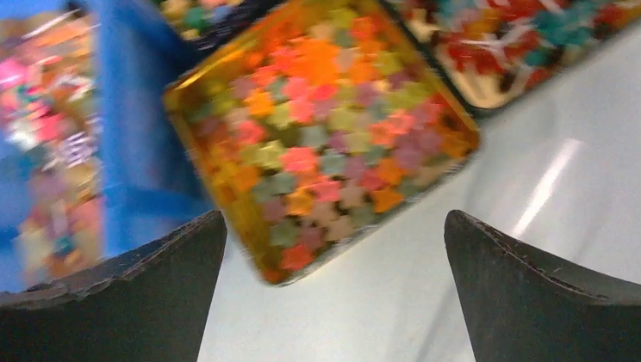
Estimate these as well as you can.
Depth of the surface at [426, 261] from the viewer, in inches? Answer: Approx. 10.5 in
How far away from the viewer does the surface at [3, 242] sit, in inches? Answer: Approx. 11.0 in
depth from camera for the surface at [426, 281]
In inches, please. Answer: Approx. 10.5 in
How far does the surface at [336, 215] lie from the point of view of this shot, in inches? Answer: Approx. 10.9 in
Report the depth value at the surface at [631, 125]. In inches, please. Answer: Approx. 10.0 in
depth of the surface at [60, 74]
In inches, please. Answer: Approx. 10.8 in
